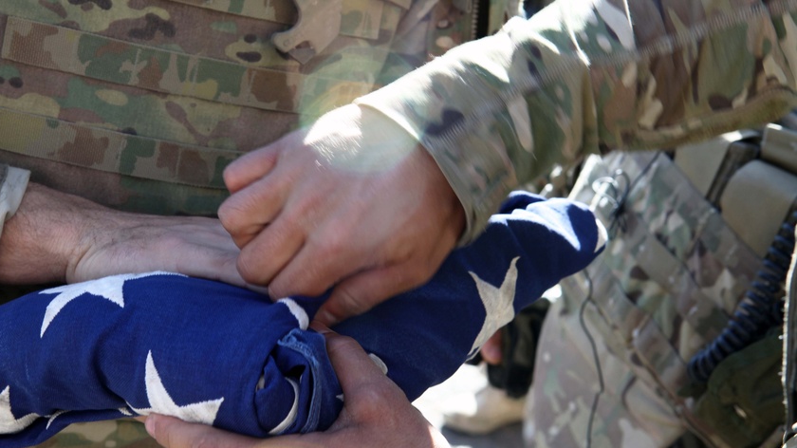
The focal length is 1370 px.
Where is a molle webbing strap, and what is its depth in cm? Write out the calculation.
Pixel: (168, 70)
Endpoints: (3, 42), (364, 93)
Size in the image = √((364 - 3)² + (93 - 42)²) = 365 px
True size ≈ 25.0 cm
Distance from the camera = focal length × true size / size in the image = 1370 × 25.0 / 365 = 93.8 cm
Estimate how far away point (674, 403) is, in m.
1.22
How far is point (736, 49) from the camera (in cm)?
88.3
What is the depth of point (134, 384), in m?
0.79
